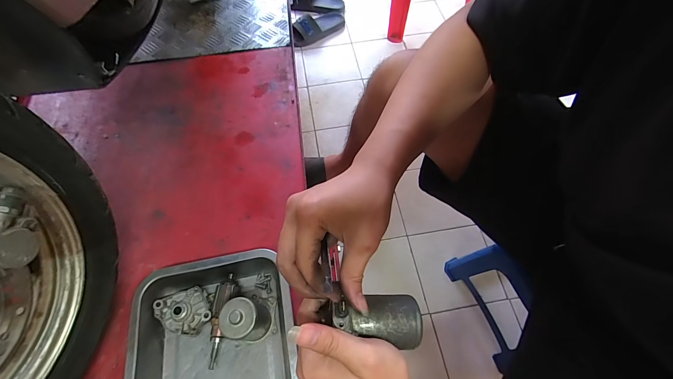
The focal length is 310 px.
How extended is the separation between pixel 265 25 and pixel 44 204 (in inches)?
22.59

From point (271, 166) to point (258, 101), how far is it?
0.526 ft

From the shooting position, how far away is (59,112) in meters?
0.627

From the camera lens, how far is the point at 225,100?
2.079 feet

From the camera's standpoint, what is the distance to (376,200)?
0.871ft

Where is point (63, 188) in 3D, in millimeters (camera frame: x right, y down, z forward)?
(-320, -2, 362)

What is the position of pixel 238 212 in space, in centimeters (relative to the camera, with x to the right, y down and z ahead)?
(-16.6, 4.0, 52.2)

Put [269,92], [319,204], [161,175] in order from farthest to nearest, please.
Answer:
[269,92] → [161,175] → [319,204]

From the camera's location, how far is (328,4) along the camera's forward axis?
1171 millimetres

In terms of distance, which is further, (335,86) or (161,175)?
(335,86)

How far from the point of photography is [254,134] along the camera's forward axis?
0.595 m

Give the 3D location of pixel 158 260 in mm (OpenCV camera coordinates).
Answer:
(-282, 113, 489)

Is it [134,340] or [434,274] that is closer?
[134,340]

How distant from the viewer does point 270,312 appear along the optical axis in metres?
0.444

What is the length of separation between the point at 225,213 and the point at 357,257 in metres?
0.330

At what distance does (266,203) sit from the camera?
526 mm

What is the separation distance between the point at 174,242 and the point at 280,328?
22.6 cm

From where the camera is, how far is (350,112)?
3.350 ft

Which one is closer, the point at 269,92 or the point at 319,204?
the point at 319,204

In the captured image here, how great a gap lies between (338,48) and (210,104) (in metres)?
0.654

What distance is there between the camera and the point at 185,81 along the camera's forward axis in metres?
0.657

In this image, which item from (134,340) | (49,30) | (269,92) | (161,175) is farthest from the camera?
(269,92)

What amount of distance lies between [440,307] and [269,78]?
0.662 m
